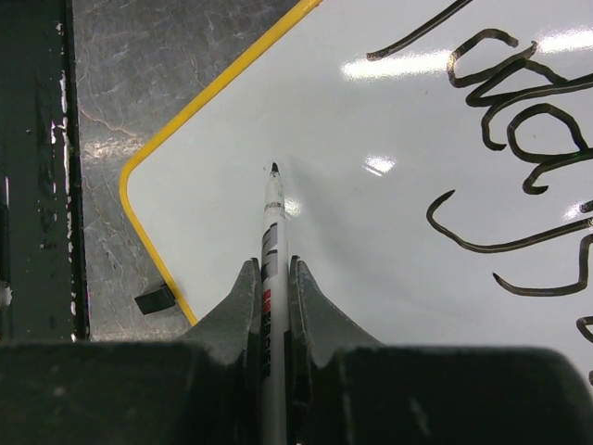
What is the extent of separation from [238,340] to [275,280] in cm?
4.2

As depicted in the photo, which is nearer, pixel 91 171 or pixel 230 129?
pixel 230 129

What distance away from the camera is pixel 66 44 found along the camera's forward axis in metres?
0.27

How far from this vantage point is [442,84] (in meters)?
0.16

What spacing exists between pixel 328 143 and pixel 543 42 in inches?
3.39

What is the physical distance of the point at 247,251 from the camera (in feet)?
0.71

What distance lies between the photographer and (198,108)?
20.4cm

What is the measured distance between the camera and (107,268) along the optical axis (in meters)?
0.27

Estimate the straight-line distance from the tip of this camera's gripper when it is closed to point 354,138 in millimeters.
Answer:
68

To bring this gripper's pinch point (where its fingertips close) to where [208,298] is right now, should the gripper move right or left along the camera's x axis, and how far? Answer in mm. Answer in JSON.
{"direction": "left", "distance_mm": 47}

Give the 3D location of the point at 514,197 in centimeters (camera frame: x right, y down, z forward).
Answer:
(8.4, -1.0, 15.7)

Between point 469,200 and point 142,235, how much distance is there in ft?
0.61

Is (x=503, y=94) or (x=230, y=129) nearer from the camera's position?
(x=503, y=94)

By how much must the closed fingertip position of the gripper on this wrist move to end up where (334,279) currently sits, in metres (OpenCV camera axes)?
(0.025, 0.011, 0.051)

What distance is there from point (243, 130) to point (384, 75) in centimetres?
7.2

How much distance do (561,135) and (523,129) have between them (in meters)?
0.01

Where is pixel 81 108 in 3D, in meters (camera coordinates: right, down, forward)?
(-0.150, -0.080, 0.273)

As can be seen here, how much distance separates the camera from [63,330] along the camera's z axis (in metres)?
0.26

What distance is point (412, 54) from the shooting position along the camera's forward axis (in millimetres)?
157

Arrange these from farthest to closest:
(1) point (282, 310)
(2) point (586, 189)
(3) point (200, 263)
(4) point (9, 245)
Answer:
(4) point (9, 245) > (3) point (200, 263) > (2) point (586, 189) > (1) point (282, 310)

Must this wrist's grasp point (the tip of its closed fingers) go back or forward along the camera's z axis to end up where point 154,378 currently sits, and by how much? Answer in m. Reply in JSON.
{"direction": "back", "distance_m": 0.117}

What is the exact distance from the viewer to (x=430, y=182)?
16.8 centimetres

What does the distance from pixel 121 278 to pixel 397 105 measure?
21.3cm

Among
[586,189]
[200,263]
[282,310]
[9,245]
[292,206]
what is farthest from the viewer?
[9,245]

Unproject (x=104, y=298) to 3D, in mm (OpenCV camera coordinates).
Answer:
(-132, 52, 269)

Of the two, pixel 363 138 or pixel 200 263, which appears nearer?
pixel 363 138

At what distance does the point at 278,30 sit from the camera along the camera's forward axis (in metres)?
0.17
